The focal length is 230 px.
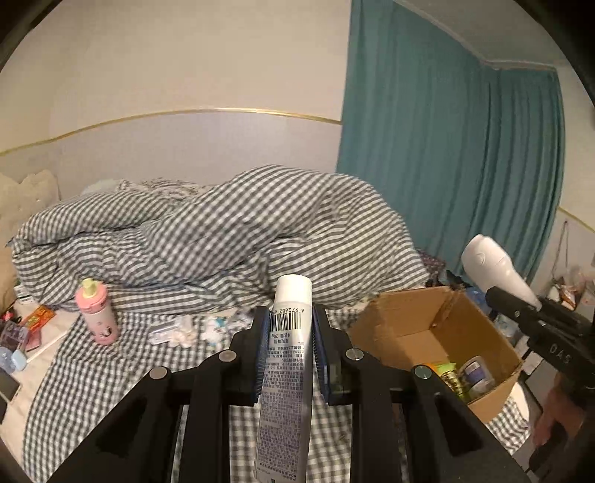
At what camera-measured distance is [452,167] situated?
1.542 meters

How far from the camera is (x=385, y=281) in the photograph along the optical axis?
24.37 inches

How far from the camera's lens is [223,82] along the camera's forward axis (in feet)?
3.215

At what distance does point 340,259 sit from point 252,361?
0.481m

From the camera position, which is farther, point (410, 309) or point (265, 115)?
point (265, 115)

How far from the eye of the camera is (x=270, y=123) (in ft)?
3.789

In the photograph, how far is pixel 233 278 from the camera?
55.6 centimetres

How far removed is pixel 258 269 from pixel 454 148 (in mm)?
2012

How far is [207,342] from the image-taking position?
465 millimetres

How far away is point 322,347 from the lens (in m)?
0.083

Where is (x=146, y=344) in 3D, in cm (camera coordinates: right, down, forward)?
(-32.5, 20.7, 42.1)

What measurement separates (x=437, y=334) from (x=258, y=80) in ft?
4.655

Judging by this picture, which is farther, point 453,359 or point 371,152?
point 371,152

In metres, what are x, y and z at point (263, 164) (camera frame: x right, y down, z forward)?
(-0.146, -0.526, 1.258)

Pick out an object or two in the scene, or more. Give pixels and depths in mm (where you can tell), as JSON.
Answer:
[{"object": "checked bedsheet", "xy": [112, 379], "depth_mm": 308}, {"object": "pink bottle", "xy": [97, 312], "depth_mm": 354}, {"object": "white tube", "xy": [288, 357], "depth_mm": 100}, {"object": "open cardboard box", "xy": [480, 334]}, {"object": "teal curtain", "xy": [446, 149], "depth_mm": 1455}, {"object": "checked duvet", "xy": [223, 230], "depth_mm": 473}]

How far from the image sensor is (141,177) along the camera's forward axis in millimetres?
1126

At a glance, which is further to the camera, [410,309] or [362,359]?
[410,309]

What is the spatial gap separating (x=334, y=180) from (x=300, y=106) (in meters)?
0.849
